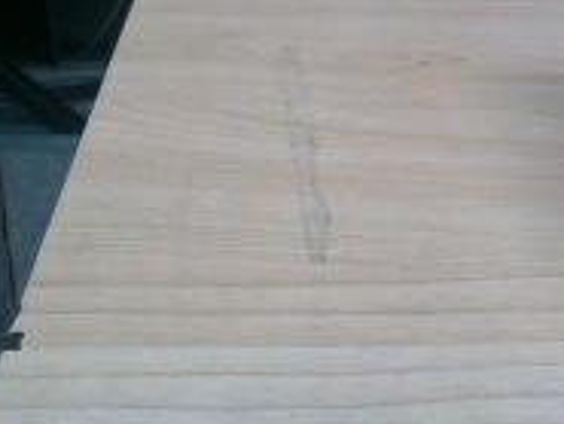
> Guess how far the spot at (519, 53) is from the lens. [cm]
about 32.7 centimetres
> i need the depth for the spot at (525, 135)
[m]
about 0.265 metres
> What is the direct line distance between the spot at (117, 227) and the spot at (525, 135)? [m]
about 0.164 metres
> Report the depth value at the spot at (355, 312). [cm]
about 18.5 centimetres
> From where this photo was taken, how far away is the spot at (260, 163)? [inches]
about 9.4 inches
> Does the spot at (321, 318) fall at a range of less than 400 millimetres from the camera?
yes
